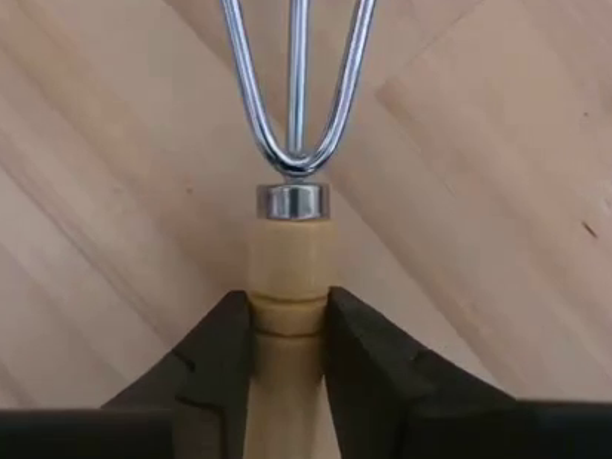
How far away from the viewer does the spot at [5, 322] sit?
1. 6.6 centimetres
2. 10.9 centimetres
2. 10.9 centimetres
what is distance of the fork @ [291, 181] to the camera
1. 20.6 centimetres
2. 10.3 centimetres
2. 10.3 centimetres
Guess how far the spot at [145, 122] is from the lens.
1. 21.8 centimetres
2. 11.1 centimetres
2. 11.1 centimetres
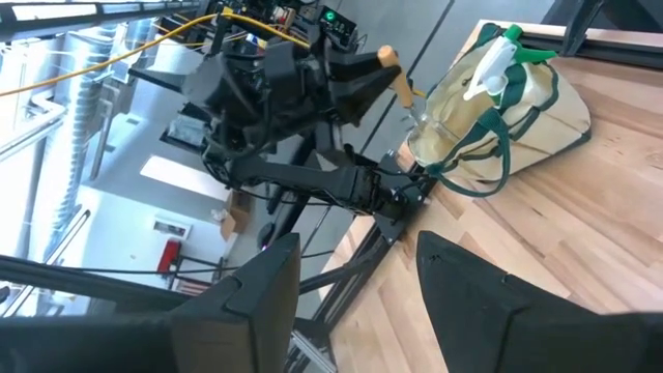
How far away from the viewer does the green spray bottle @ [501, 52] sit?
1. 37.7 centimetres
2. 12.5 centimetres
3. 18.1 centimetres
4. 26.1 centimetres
1. 37.7 centimetres
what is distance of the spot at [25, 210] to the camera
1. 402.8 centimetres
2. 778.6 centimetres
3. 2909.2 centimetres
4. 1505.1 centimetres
1. 402.8 centimetres
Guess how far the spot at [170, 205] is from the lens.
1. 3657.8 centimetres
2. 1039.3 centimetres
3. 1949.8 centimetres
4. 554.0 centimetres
4. 554.0 centimetres
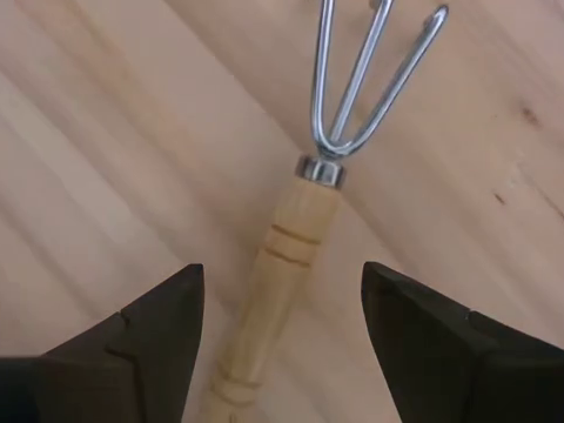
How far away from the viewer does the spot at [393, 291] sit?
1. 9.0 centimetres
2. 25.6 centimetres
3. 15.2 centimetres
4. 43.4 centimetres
1. 9.0 centimetres
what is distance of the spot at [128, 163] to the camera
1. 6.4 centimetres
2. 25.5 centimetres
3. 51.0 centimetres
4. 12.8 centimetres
4. 12.8 centimetres
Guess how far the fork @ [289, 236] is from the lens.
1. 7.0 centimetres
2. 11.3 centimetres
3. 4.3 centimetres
2. 11.3 centimetres
